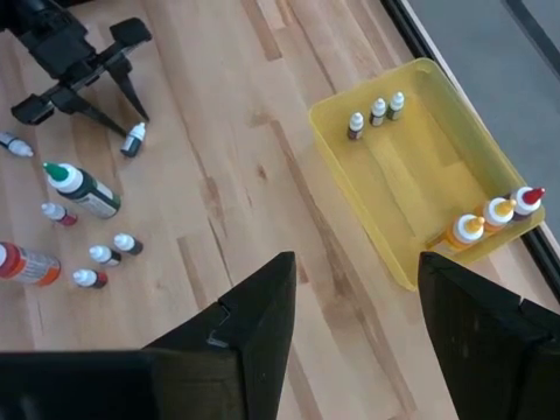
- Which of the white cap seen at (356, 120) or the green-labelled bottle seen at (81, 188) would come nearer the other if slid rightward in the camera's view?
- the green-labelled bottle
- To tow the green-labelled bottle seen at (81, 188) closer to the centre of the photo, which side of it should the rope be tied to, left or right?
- right
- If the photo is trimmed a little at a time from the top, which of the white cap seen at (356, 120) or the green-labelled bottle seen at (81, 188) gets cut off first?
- the white cap
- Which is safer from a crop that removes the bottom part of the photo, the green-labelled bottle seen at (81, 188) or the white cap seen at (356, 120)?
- the white cap
